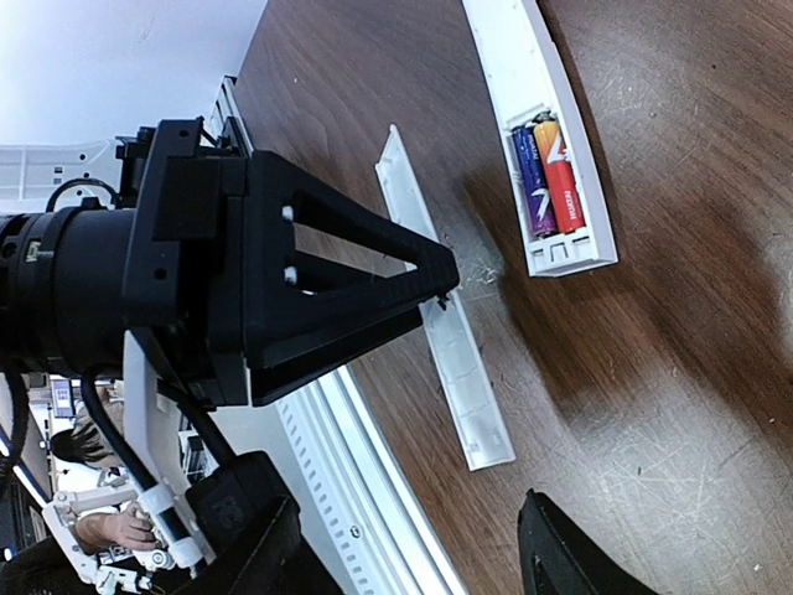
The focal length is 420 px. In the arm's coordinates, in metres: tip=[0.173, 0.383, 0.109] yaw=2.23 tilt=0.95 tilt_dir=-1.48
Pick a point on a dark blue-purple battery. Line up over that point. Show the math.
Dark blue-purple battery: pixel (538, 197)
Where the gripper would land: (589, 432)
Gap right in the image ≈ -0.007 m
Gap up in the image ≈ 0.092 m
Image right, in the arm's axes = (cos(yaw), sin(yaw)) = (cos(2.23), sin(2.23)) = (-0.612, 0.790)
Image up, in the arm's axes = (-sin(yaw), cos(yaw)) = (-0.790, -0.612)
Move = gap right × image right + gap up × image up = -0.007 × (-0.612, 0.790) + 0.092 × (-0.790, -0.612) = (-0.068, -0.062) m
Target = tip + move = (0.173, 0.383) + (-0.068, -0.062) = (0.105, 0.321) m
Length of the move = √((-0.068)² + (-0.062)²) = 0.092 m
Lined up already (within 0.02 m)? 0.092 ≥ 0.02, so no
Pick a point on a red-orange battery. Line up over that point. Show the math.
Red-orange battery: pixel (552, 148)
Where the gripper would land: (589, 432)
Gap right in the image ≈ 0.001 m
Gap up in the image ≈ 0.109 m
Image right, in the arm's axes = (cos(yaw), sin(yaw)) = (cos(2.23), sin(2.23)) = (-0.612, 0.790)
Image up, in the arm's axes = (-sin(yaw), cos(yaw)) = (-0.790, -0.612)
Move = gap right × image right + gap up × image up = 0.001 × (-0.612, 0.790) + 0.109 × (-0.790, -0.612) = (-0.087, -0.066) m
Target = tip + move = (0.173, 0.383) + (-0.087, -0.066) = (0.086, 0.317) m
Length of the move = √((-0.087)² + (-0.066)²) = 0.109 m
Lined up already (within 0.02 m)? 0.109 ≥ 0.02, so no
